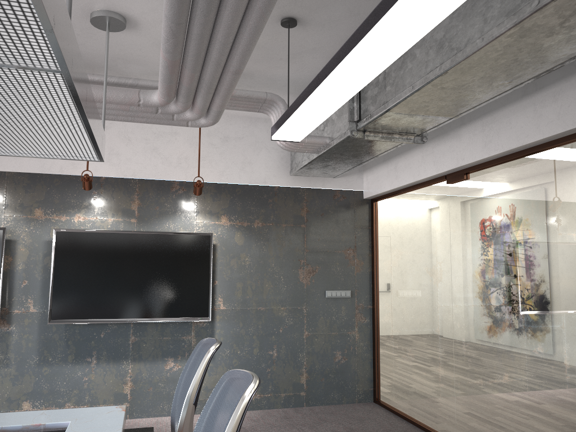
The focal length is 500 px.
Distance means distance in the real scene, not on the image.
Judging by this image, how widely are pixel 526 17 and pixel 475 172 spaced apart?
216 cm

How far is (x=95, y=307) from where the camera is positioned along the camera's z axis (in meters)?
5.10

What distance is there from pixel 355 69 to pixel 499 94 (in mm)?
1420

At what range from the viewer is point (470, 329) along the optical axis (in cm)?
426

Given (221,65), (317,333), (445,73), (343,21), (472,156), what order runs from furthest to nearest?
(317,333)
(472,156)
(343,21)
(221,65)
(445,73)

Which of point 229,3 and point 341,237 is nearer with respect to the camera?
point 229,3

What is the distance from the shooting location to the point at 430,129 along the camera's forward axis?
4.01 m

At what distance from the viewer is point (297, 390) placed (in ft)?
18.7

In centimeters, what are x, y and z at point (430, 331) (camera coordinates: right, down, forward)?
(139, 112, 485)

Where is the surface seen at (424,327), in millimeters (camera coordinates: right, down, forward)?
(1357, 1111, 4961)

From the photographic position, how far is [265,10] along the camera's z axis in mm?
2434

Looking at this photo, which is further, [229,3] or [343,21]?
[343,21]

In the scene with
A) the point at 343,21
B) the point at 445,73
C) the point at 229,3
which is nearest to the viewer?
the point at 229,3

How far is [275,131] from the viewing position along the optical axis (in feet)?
11.1

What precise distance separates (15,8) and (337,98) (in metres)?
1.59

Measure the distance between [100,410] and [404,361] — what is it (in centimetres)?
343

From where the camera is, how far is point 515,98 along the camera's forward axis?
3651mm

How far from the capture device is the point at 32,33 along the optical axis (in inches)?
65.4

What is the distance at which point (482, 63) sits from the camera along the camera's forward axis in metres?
2.74

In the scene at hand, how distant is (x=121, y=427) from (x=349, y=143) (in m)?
2.93

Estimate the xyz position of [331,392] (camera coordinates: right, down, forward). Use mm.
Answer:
(500, 2058, 5802)

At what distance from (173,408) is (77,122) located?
1649mm

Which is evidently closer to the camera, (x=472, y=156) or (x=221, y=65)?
(x=221, y=65)
